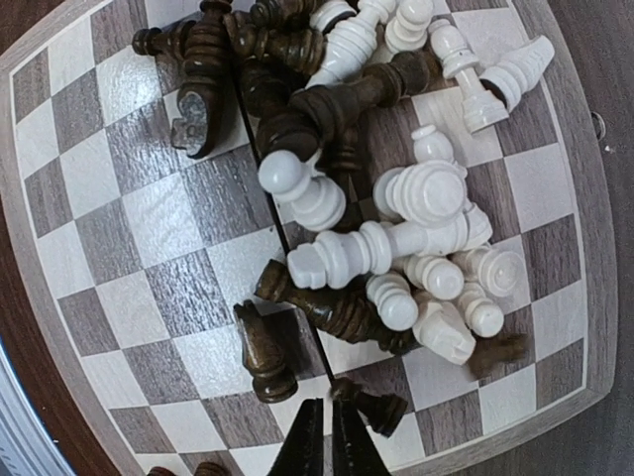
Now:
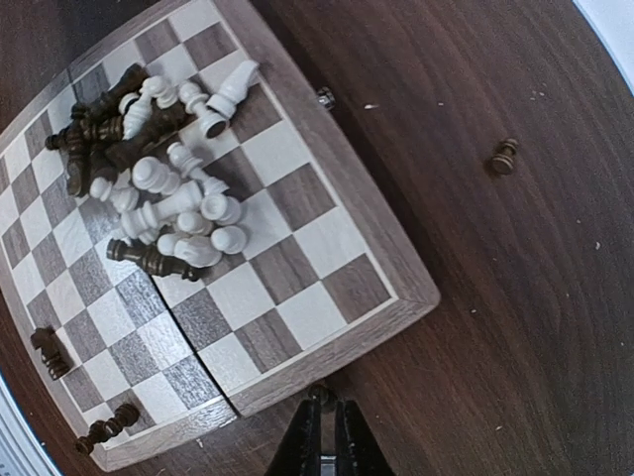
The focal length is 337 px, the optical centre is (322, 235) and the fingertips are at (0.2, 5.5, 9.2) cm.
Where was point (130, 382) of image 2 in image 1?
[228, 444]
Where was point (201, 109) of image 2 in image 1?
[474, 82]
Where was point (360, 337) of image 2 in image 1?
[539, 423]
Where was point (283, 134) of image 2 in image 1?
[554, 163]
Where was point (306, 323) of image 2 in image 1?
[500, 408]
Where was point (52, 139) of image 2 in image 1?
[149, 35]
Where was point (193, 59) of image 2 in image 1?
out of view
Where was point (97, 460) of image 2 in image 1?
out of view
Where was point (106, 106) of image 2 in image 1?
[301, 7]
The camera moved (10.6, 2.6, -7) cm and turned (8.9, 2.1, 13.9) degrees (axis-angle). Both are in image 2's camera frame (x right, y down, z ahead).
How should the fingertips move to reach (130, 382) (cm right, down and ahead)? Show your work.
Match in image 1: (228, 444)
Lens distortion: large, but it has little effect on this depth
With the camera's turn undone = (228, 444) rotated by (-8.9, -2.1, -13.9) degrees = (269, 548)
Shift in y = 548 - 382 = 166 px
Pixels from centre = 548 - 235 = 313 px
Depth = (focal length × move down - pixels from centre × move ahead) / shift = (337 × 2.6 - 313 × (-7)) / 166 = (876.2 - (-2191)) / 166 = 3067.2 / 166 = 18.5 cm
Right of the camera ≈ -12.8 cm
Down from the camera ≈ 9.8 cm
From the fingertips = (right, down, depth) - fingertips = (-12.8, 9.8, 18.5) - (0.2, 5.5, 9.2) = (-13.0, 4.3, 9.3) cm
Would closing now pinch that exact spot? no
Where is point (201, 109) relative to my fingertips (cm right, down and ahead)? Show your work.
Match in image 1: (474, 82)
Lens distortion: too large to triangulate
Estimated depth ≈ 17.9 cm
Right of the camera ≈ -7.0 cm
Down from the camera ≈ -7.4 cm
From the fingertips = (right, down, depth) - fingertips = (-7.0, -7.4, 17.9) - (0.2, 5.5, 9.2) = (-7.2, -12.9, 8.7) cm
Would closing now pinch that exact spot? no
